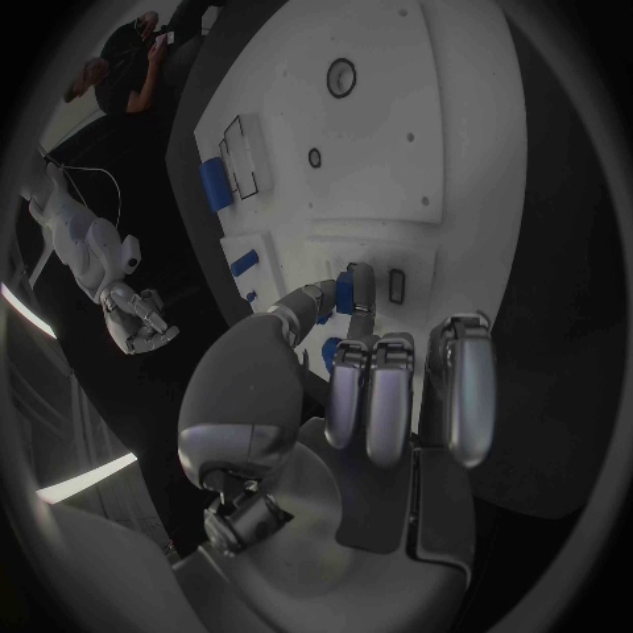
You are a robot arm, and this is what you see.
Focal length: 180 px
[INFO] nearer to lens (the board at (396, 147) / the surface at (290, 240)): board at (396, 147)
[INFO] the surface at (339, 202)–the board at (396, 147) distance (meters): 0.054
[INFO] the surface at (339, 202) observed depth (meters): 0.125
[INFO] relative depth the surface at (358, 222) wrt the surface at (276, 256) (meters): -0.093
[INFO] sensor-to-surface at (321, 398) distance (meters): 0.385
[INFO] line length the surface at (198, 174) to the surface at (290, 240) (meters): 0.298
